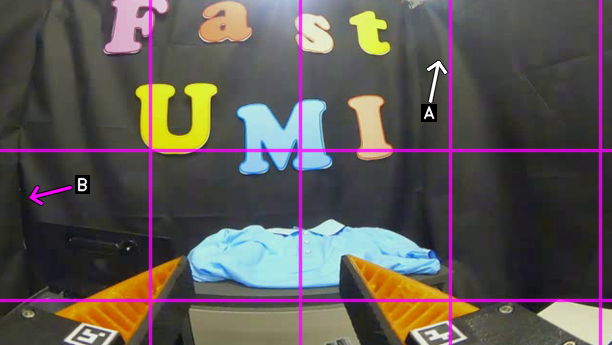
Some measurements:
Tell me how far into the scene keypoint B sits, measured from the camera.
Roughly 0.83m from the viewpoint.
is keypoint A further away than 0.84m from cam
Yes.
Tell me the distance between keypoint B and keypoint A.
I get 1.74m.
